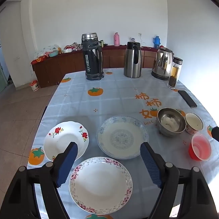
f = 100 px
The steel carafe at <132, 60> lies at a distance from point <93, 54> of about 255 mm.
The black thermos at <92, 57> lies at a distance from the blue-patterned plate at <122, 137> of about 513 mm.
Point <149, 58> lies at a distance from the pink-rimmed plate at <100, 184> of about 2634 mm.
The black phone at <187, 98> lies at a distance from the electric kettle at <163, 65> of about 308 mm.
